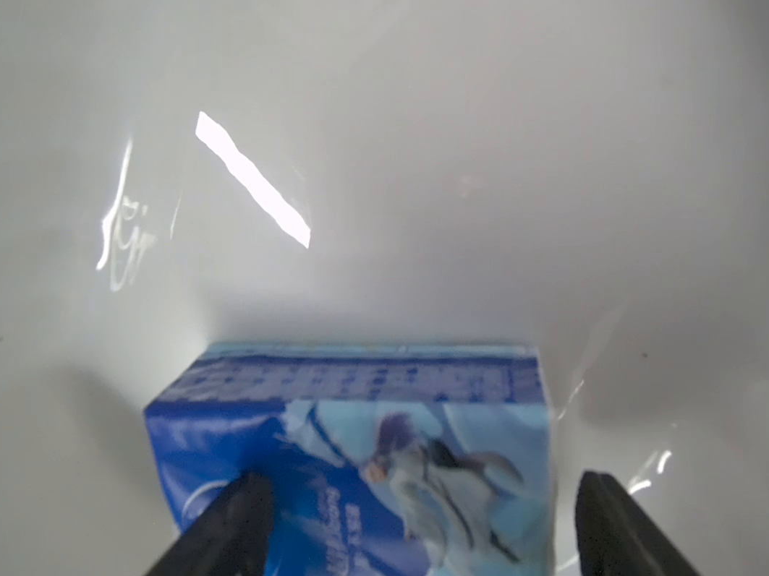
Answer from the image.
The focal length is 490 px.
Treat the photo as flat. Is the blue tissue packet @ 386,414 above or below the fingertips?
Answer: above
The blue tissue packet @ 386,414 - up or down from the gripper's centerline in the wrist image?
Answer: up
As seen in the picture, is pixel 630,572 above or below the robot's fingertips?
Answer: below
